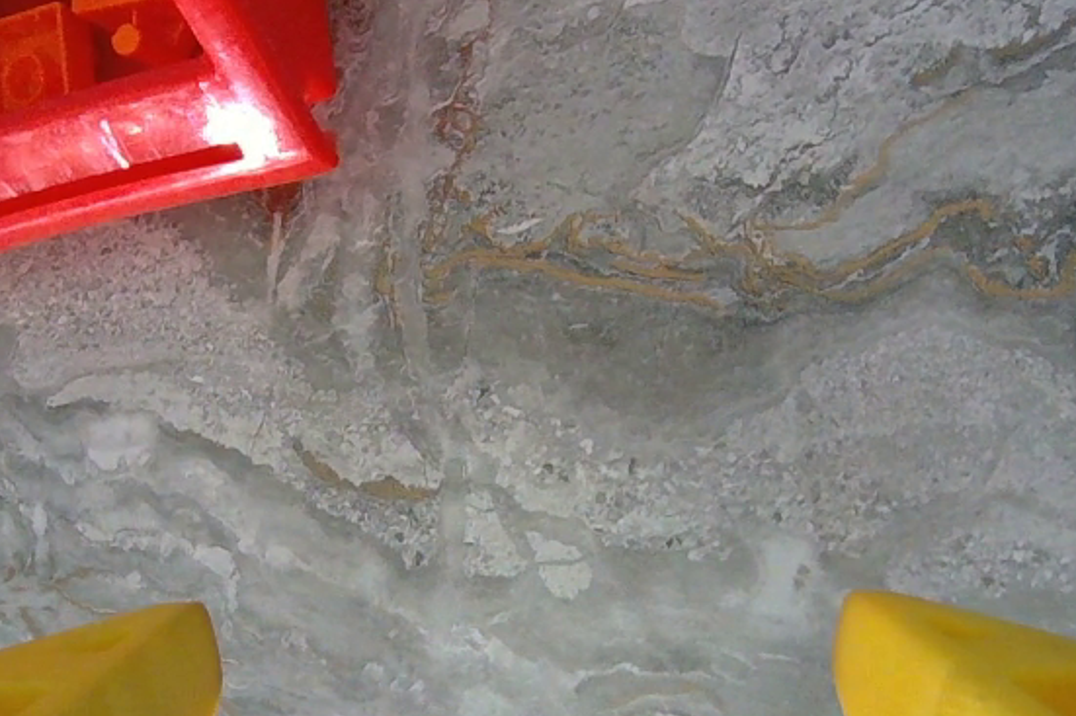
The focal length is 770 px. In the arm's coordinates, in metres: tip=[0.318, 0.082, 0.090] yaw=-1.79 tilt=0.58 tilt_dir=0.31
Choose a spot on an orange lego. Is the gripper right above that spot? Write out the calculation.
Orange lego: at (32, 55)
Spot straight below the gripper: (632, 527)
Gap right in the picture ≈ -0.142 m
Gap up in the picture ≈ 0.115 m
Picture right, in the arm's axes = (cos(yaw), sin(yaw)) = (cos(-1.79), sin(-1.79)) = (-0.217, -0.976)
Picture up, in the arm's axes = (-sin(yaw), cos(yaw)) = (0.976, -0.217)
Move = gap right * picture right + gap up * picture up = -0.142 * (-0.217, -0.976) + 0.115 * (0.976, -0.217) = (0.143, 0.114) m
New position = tip + move = (0.318, 0.082) + (0.143, 0.114) = (0.461, 0.196) m
Length of the move = sqrt(0.143^2 + 0.114^2) = 0.183 m
Lined up (within 0.02 m)? 0.183 >= 0.02, so no
